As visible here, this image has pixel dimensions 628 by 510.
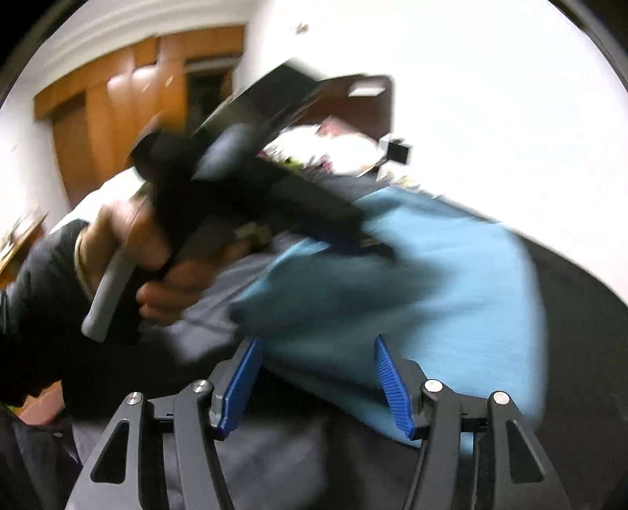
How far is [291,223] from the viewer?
0.11m

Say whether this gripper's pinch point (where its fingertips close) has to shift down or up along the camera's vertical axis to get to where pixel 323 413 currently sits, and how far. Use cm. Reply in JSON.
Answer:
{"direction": "down", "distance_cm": 6.4}

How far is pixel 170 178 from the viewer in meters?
0.09

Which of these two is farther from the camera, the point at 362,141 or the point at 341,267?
the point at 362,141

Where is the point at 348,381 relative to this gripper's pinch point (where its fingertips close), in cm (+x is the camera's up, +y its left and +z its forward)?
(-3.4, -1.9, 2.1)

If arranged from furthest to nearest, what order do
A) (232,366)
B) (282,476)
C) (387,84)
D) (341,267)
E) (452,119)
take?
(387,84)
(452,119)
(341,267)
(282,476)
(232,366)

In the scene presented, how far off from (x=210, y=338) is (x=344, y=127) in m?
1.53

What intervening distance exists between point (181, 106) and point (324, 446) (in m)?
3.57

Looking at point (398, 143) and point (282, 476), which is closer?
point (282, 476)

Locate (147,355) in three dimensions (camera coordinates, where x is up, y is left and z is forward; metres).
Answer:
(-0.080, 0.173, 0.190)

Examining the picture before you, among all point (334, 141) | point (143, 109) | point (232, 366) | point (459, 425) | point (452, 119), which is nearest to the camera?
point (459, 425)

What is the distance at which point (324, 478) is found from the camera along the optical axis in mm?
116

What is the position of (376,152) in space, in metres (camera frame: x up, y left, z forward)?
(0.653, -0.304, 1.116)

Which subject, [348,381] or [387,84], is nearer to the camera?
[348,381]

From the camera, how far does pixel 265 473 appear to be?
0.377ft

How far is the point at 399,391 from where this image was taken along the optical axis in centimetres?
7.8

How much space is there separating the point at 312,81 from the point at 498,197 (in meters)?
1.00

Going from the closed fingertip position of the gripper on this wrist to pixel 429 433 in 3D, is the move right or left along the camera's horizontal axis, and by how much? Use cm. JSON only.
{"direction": "right", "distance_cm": 3.1}

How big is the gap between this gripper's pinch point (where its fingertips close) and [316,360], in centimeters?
3.6

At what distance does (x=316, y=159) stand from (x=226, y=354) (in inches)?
56.41

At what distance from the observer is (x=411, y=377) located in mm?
81

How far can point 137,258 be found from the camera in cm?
10.0

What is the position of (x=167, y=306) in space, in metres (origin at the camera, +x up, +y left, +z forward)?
(-0.018, 0.091, 0.124)

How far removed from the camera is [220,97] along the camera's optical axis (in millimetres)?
3033

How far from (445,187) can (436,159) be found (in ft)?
0.47

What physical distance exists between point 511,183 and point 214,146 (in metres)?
1.04

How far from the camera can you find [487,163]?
736 millimetres
